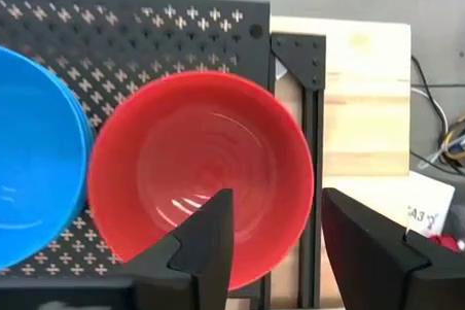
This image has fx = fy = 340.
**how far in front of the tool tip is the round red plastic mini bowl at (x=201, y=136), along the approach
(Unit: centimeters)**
Close to 11 cm.

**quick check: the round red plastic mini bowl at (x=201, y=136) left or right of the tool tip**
Left!

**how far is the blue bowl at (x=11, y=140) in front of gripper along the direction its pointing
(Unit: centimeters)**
About 10 cm.

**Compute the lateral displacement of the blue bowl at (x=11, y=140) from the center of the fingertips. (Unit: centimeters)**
Best guess: 16 cm to the left.

